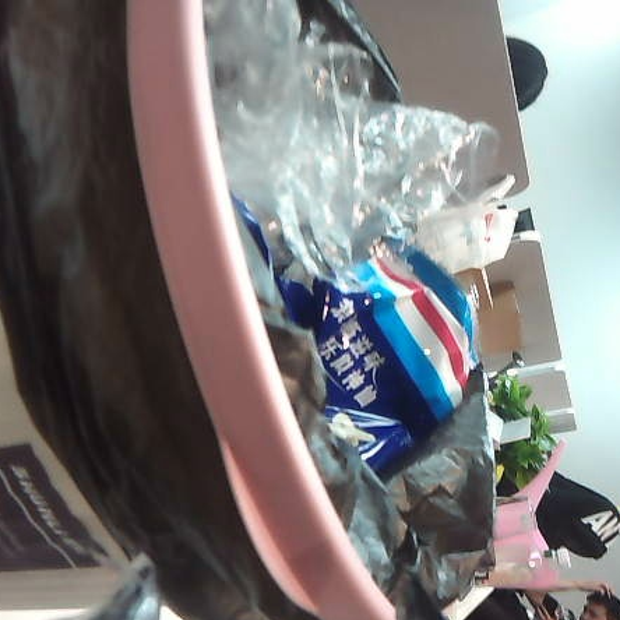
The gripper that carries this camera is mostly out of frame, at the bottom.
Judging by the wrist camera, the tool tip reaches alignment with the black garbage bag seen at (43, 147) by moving up.
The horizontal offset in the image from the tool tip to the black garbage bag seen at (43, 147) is 4.8 centimetres to the left.
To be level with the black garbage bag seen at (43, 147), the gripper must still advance 6.1 centimetres.
